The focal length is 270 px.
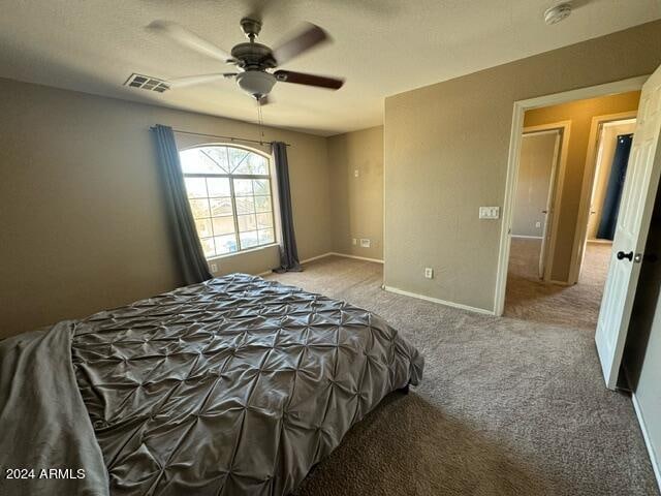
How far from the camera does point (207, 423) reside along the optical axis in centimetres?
98

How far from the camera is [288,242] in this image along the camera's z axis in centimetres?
480

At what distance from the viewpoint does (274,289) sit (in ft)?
7.31

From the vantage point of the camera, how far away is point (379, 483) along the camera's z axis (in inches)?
50.4

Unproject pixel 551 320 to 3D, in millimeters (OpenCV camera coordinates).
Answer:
(2226, 735, 2707)

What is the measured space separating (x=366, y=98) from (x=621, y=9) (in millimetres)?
2095

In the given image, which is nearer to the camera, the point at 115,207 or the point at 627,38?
the point at 627,38

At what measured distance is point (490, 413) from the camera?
1.66 m

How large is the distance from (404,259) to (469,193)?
3.60 ft

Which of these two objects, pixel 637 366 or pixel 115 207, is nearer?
pixel 637 366

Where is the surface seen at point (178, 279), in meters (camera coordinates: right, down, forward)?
(-2.03, 0.42, 3.57)

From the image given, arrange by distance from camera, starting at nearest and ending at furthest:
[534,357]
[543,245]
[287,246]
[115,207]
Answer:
[534,357], [115,207], [543,245], [287,246]

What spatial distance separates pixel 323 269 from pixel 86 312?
3.20 metres

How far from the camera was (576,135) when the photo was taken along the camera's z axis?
3.30 m

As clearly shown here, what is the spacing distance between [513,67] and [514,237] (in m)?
5.27

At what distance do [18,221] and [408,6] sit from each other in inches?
145

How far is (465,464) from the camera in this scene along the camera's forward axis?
136cm

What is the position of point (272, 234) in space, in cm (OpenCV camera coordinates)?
(-106, -25, 489)

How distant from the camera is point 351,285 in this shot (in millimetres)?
3953

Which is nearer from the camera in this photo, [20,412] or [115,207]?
[20,412]

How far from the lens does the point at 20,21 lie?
163 cm

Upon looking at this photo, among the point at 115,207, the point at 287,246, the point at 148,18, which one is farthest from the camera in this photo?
the point at 287,246

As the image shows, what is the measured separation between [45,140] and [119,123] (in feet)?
2.16
